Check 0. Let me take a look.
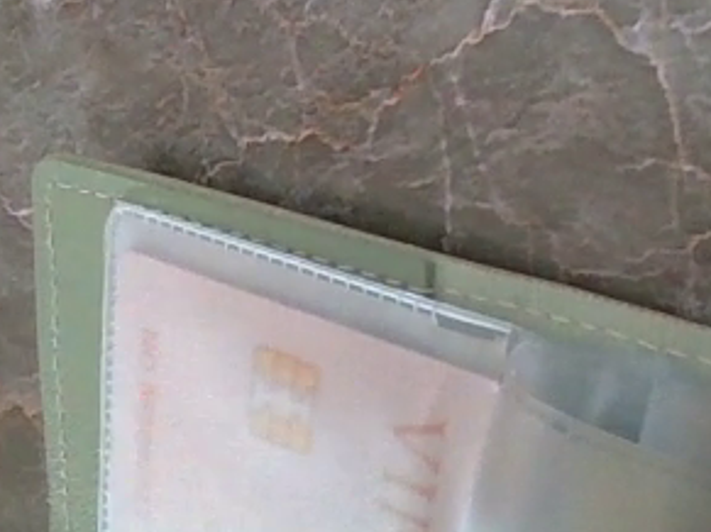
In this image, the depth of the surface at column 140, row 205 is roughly 11.9 centimeters.
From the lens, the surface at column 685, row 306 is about 8.9 centimeters away.
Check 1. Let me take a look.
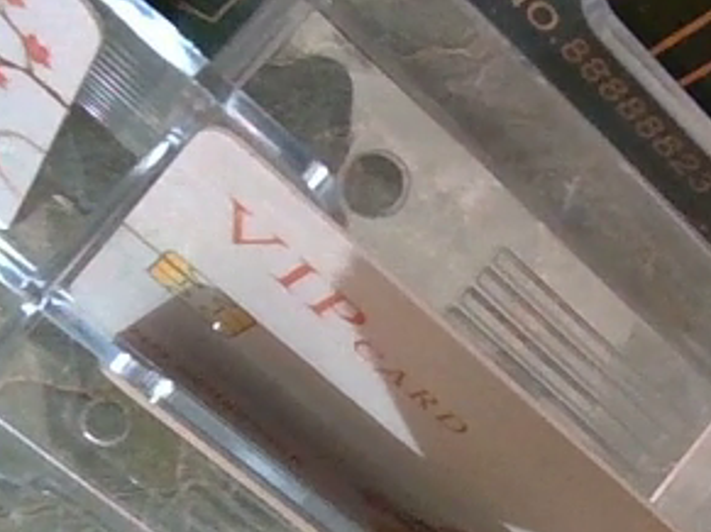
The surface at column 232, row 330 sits 9.8 centimeters from the camera.
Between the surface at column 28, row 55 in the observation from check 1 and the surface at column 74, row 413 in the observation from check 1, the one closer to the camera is the surface at column 28, row 55 in the observation from check 1.
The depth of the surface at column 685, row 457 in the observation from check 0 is 8.7 centimeters.
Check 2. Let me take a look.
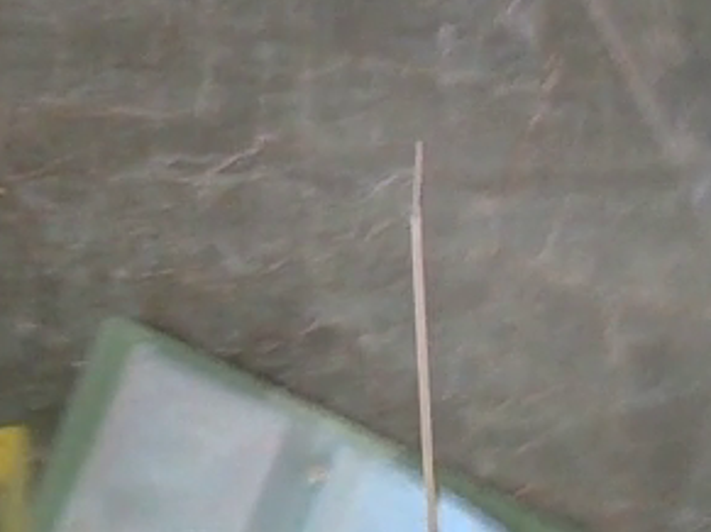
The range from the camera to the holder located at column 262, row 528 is 26.8 centimeters.
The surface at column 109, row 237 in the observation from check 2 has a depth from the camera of 31.0 centimeters.
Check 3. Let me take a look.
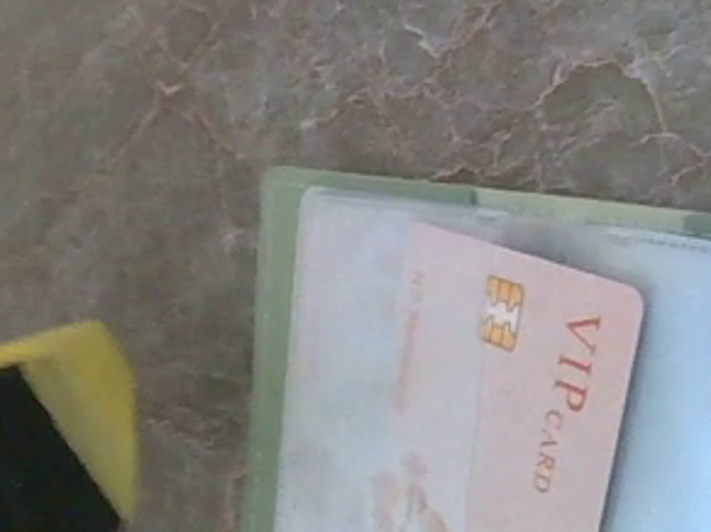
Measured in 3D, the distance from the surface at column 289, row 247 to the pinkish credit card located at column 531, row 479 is 8.3 centimeters.
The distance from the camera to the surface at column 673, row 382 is 13.7 centimeters.
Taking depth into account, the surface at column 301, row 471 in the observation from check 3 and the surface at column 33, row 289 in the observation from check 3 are 15.8 centimeters apart.
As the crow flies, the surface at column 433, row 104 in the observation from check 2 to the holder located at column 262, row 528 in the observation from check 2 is 12.9 centimeters.
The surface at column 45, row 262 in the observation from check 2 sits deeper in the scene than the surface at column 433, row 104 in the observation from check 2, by 4.5 centimeters.
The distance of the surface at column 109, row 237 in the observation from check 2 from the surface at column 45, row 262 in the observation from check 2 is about 2.5 centimeters.
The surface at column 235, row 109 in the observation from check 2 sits 29.9 centimeters from the camera.
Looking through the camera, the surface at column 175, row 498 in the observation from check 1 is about 15.0 centimeters away.
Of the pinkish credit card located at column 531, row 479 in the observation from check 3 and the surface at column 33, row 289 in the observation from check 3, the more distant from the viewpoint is the surface at column 33, row 289 in the observation from check 3.
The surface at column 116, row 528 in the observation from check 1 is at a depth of 14.9 centimeters.
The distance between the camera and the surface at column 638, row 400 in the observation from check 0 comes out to 8.9 centimeters.
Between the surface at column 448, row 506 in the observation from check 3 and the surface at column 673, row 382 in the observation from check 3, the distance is 5.2 centimeters.
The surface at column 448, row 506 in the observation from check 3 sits 17.1 centimeters from the camera.
